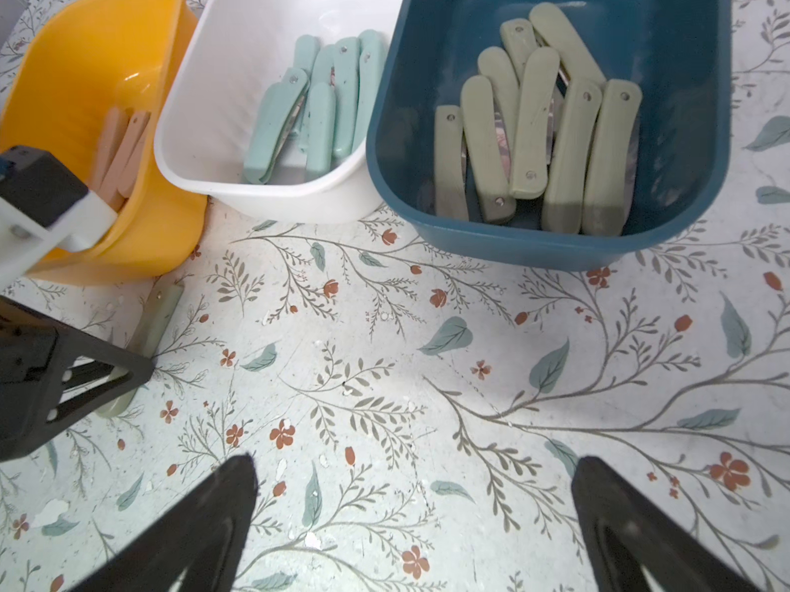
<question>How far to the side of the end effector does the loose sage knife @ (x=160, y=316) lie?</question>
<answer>It comes to 20.2 cm to the left.</answer>
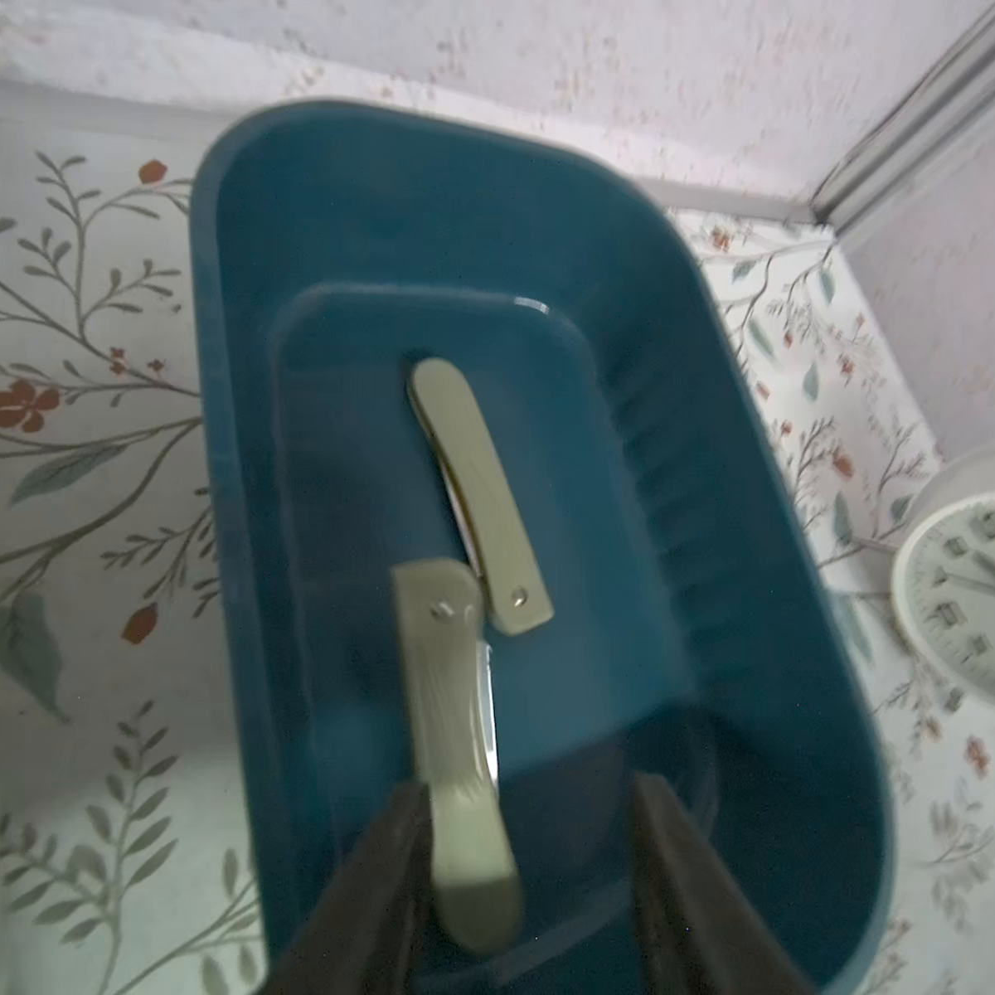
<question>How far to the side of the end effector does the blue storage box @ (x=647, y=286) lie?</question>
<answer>It comes to 3.9 cm to the right.</answer>
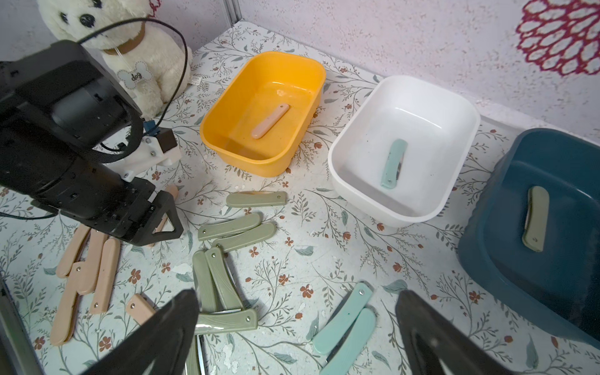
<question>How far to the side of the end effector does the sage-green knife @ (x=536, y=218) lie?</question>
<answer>It comes to 34.1 cm to the right.</answer>
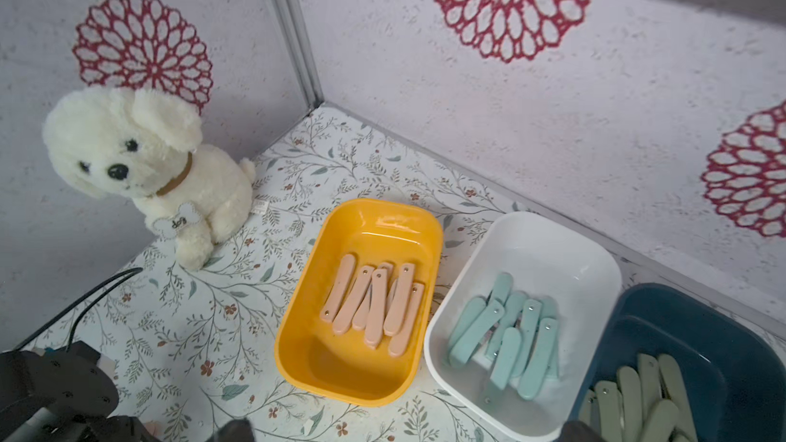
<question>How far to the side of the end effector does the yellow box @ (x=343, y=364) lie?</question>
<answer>It comes to 8.3 cm to the left.</answer>
